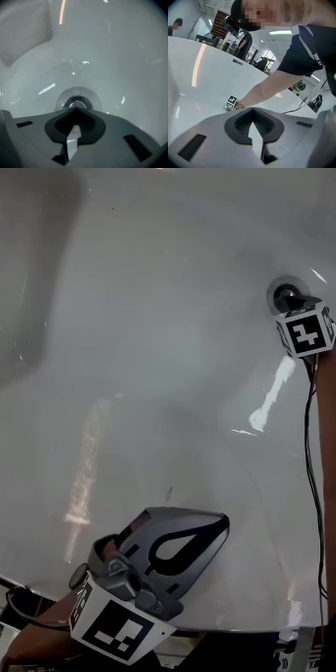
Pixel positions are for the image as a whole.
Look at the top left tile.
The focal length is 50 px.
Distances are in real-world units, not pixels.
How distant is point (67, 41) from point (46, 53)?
16.5 centimetres

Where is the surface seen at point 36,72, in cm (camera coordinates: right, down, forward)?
(-28.5, -6.9, 21.4)

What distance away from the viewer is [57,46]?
248 millimetres

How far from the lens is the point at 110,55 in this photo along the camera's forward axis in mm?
301

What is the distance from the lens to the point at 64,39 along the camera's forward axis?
25.7 centimetres

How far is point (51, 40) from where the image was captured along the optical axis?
241 millimetres

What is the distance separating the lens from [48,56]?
0.237 m

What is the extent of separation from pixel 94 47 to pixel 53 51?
276 millimetres

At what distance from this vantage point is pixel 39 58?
220mm

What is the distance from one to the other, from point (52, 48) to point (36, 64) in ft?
0.484

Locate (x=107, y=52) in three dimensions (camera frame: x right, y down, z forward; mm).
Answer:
(168, -211, 298)

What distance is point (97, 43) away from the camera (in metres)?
0.285

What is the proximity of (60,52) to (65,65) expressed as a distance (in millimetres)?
105

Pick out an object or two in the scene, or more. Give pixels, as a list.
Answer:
- round drain stopper [75,103]

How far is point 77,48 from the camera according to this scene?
276mm
